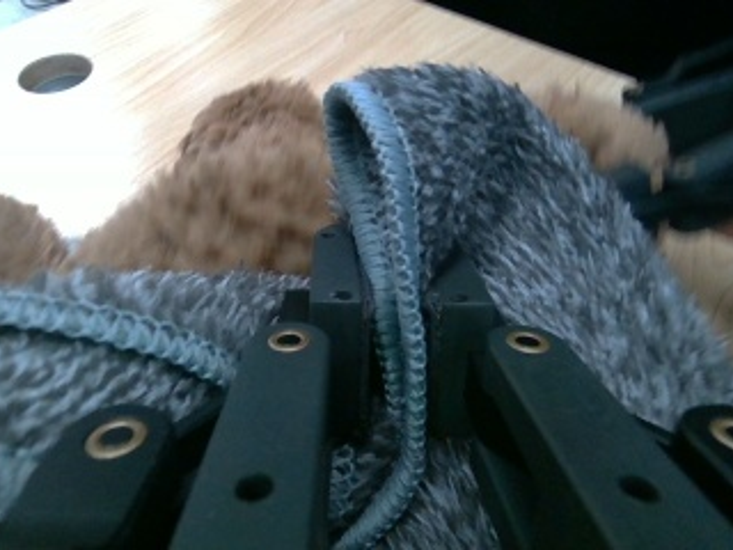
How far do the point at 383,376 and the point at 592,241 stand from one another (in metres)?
0.057

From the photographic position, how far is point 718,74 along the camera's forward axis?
18.1 cm

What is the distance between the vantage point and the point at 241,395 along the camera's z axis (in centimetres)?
6.6

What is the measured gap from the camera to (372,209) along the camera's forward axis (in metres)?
0.097

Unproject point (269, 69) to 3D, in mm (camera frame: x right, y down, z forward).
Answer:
(-69, -144, 346)

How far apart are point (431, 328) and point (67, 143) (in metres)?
0.298

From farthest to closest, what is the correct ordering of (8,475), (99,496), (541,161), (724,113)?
(724,113) > (541,161) > (8,475) > (99,496)

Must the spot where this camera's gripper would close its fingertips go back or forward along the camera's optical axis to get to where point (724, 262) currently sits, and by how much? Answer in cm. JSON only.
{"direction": "forward", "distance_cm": 14.4}

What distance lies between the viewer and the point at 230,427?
0.197ft

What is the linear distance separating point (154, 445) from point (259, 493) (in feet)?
0.049

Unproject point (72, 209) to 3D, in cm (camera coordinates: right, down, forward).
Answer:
(-16.0, -3.6, 26.3)

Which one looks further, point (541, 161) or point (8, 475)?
point (541, 161)

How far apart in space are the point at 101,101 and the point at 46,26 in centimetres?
12.3

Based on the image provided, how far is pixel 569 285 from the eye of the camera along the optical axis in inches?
4.26

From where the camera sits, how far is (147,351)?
89 mm

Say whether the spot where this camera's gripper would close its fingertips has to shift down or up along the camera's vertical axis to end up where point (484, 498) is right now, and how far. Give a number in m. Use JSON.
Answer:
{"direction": "down", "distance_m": 0.039}

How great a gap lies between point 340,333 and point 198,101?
0.286m

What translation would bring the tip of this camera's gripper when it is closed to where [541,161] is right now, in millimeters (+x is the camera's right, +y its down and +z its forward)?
(41, -22, 11)

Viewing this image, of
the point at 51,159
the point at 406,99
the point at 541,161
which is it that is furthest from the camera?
the point at 51,159

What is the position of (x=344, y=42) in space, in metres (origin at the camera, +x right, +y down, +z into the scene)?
(-0.017, -0.174, 0.370)

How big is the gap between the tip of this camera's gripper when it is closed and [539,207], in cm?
4.2

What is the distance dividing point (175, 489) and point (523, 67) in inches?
14.34

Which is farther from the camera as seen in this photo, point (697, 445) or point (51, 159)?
point (51, 159)

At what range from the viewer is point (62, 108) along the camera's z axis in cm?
31.5

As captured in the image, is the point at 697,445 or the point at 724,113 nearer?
the point at 697,445

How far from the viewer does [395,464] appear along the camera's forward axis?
0.091 metres

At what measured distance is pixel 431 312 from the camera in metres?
0.088
